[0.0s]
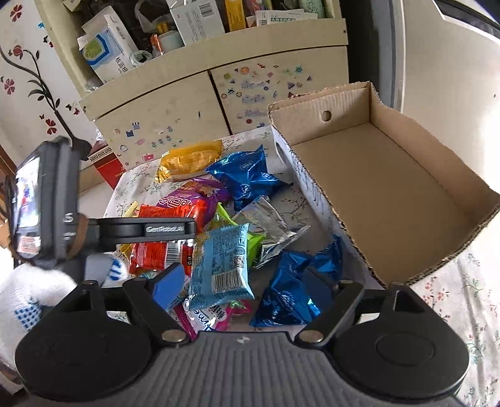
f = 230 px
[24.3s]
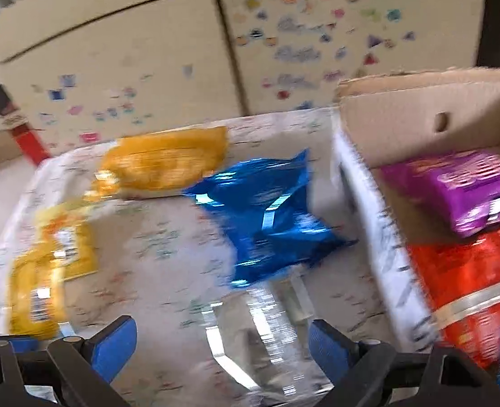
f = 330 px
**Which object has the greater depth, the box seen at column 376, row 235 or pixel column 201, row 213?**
Pixel column 201, row 213 sits farther back.

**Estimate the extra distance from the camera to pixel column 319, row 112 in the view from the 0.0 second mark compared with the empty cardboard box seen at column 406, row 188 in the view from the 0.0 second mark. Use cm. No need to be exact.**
My estimate is 8 cm.

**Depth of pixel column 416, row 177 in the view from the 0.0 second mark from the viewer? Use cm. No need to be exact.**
Roughly 26 cm from the viewpoint.

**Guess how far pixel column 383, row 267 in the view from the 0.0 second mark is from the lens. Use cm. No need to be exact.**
It's 21 cm away.

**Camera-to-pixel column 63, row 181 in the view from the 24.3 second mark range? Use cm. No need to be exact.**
Depth: 35 cm.

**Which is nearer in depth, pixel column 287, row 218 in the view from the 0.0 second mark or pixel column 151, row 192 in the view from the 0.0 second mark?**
The nearer one is pixel column 287, row 218 in the view from the 0.0 second mark.

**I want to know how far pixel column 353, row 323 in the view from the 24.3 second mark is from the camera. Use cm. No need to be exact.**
Estimated at 19 cm.

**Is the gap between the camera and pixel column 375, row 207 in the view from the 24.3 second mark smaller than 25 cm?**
Yes.

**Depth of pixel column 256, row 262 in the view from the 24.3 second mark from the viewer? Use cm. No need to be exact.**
Maybe 20 cm.

